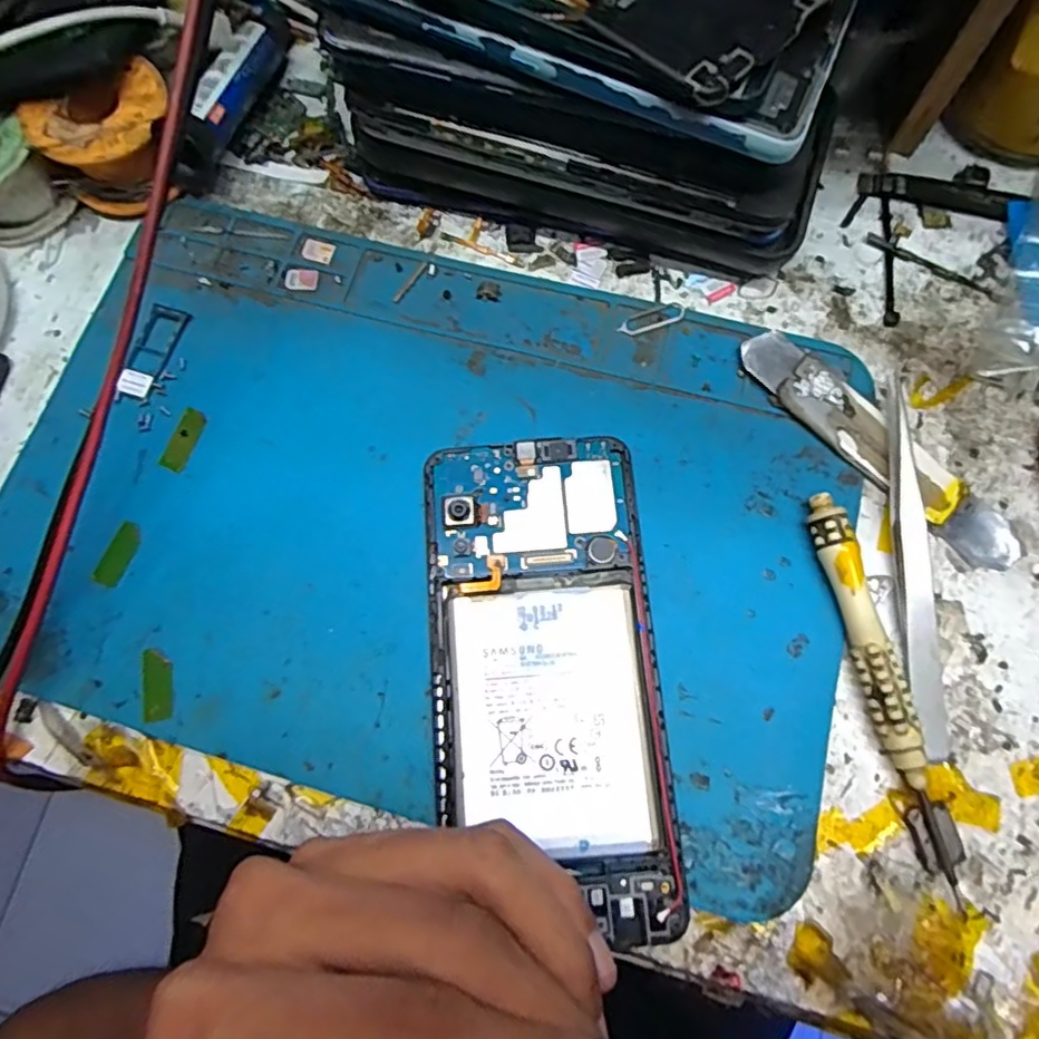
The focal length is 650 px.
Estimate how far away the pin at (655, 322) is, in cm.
24.9
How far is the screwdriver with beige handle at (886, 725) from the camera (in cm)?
20.7
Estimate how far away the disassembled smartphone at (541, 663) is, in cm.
21.3
